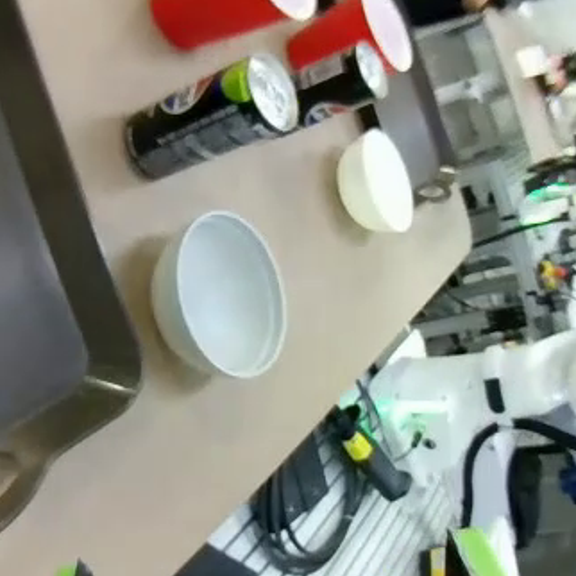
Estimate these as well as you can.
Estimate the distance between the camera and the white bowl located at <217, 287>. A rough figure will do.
47 cm.

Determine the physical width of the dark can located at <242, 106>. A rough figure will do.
5 cm.

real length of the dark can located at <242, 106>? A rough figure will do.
12 cm.

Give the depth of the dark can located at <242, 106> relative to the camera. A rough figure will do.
37 cm.

